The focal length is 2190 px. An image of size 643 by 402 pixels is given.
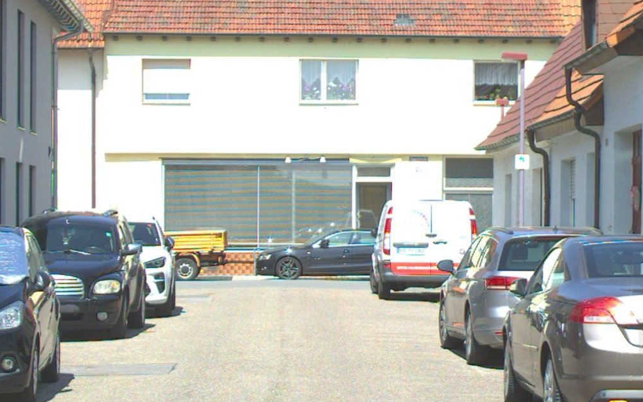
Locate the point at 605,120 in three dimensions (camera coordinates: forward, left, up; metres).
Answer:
(32.84, -4.25, 1.20)

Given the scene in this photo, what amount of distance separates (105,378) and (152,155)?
3884 cm

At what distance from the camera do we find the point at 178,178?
195 ft

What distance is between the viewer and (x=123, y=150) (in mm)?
59431

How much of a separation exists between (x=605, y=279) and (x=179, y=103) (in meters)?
44.4

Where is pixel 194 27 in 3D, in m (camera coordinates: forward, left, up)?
(59.21, 3.43, 4.65)

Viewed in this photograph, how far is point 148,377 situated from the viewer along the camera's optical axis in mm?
20780

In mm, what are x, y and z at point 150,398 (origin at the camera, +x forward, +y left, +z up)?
(18341, 1436, -1650)

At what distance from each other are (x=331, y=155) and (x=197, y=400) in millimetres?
41426

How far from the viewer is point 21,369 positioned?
1760cm

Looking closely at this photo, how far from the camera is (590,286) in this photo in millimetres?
15485

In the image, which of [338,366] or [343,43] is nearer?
[338,366]

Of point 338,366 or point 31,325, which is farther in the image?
point 338,366

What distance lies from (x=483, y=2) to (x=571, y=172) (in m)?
21.9

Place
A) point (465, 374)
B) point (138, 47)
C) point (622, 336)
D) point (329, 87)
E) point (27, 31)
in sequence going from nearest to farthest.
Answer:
point (622, 336), point (465, 374), point (27, 31), point (138, 47), point (329, 87)

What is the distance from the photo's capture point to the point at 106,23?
48.8 meters

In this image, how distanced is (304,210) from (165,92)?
492cm

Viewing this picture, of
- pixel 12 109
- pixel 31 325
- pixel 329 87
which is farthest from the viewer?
pixel 329 87

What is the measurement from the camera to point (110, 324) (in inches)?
1077

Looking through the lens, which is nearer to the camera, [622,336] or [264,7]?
[622,336]

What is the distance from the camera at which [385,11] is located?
6026 centimetres

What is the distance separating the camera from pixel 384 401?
18.1 m

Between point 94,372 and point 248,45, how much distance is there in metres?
38.3
